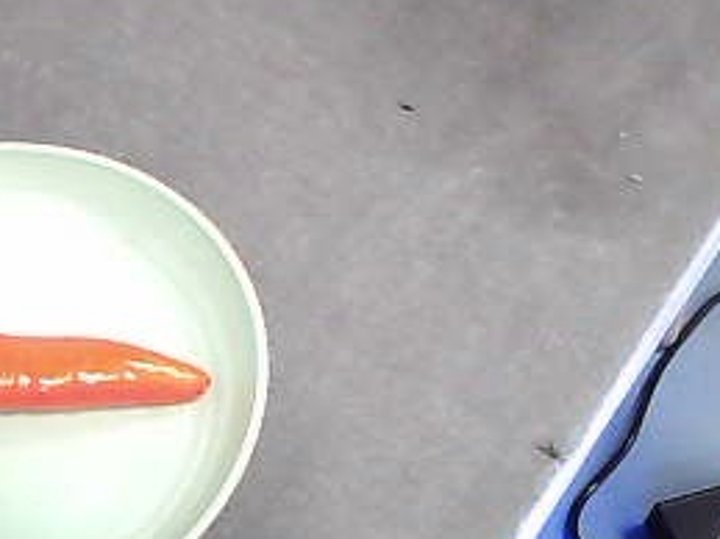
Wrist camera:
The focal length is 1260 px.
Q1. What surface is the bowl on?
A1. It's on a plain, mottled grey surface with a few small specks of debris.

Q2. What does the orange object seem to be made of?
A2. Possibly shiny plastic

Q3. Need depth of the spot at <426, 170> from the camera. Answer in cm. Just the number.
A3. 51

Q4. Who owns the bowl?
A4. The photo can't show who owns the bowl.

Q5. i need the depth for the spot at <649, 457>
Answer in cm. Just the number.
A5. 123

